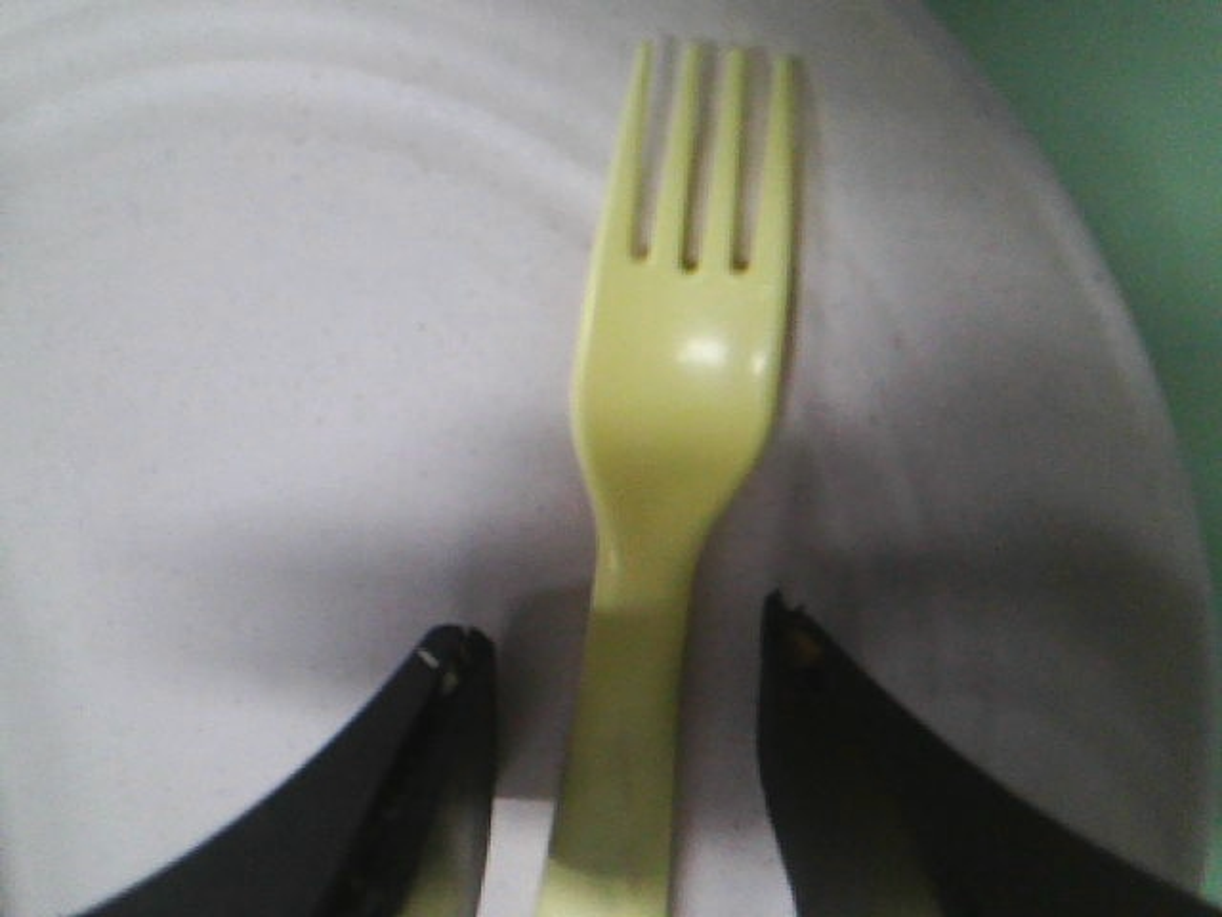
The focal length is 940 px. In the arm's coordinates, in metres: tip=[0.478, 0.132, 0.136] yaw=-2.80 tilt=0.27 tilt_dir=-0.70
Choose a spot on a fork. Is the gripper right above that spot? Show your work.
Fork: at (680, 352)
Spot straight below the gripper: (629, 694)
Gap right in the image ≈ 0.007 m
Gap up in the image ≈ 0.042 m
Image right, in the arm's axes = (cos(yaw), sin(yaw)) = (cos(-2.80), sin(-2.80)) = (-0.942, -0.335)
Image up, in the arm's axes = (-sin(yaw), cos(yaw)) = (0.335, -0.942)
Move = gap right × image right + gap up × image up = 0.007 × (-0.942, -0.335) + 0.042 × (0.335, -0.942) = (0.007, -0.042) m
New position = tip + move = (0.478, 0.132) + (0.007, -0.042) = (0.485, 0.090) m
Distance to move = √(0.007² + (-0.042)²) = 0.043 m
Lined up (within 0.02 m)? 0.043 ≥ 0.02, so no
